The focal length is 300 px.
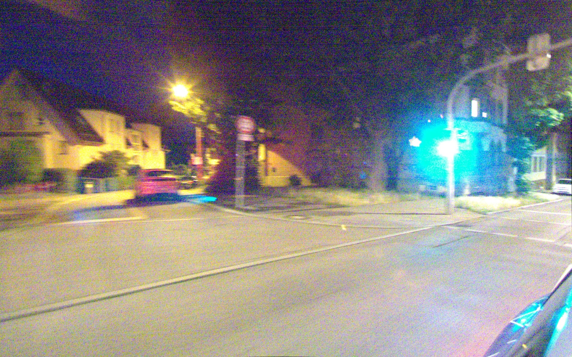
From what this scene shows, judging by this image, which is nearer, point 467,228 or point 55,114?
point 467,228

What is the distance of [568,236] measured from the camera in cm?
753

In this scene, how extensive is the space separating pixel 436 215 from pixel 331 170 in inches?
672

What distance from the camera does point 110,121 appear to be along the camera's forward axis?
3348cm

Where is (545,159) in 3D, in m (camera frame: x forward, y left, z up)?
(32.37, -28.81, 1.64)

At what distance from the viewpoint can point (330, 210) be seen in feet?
34.5

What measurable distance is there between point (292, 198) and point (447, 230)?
6597mm

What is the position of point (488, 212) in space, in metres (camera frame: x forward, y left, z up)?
(11.70, -8.15, -1.43)

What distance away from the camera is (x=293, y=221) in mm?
8327

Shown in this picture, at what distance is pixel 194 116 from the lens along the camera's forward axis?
21.1m

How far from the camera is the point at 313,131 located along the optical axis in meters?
27.3

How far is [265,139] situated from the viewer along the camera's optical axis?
2389 cm

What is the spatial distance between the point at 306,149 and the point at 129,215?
1969 cm

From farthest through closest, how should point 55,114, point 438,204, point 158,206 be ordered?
1. point 55,114
2. point 438,204
3. point 158,206

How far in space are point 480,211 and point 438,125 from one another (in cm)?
964

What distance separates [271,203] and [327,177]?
653 inches

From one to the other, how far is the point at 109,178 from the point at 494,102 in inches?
1310

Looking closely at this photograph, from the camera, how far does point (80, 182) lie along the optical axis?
91.4 feet

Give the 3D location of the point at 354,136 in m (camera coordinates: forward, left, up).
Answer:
(25.60, -6.26, 3.25)

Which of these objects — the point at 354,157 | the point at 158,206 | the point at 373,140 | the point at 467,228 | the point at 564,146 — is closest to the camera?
the point at 467,228

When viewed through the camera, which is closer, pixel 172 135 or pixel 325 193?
pixel 325 193

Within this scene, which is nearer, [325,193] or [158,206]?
[158,206]

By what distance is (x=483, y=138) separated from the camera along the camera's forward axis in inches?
823
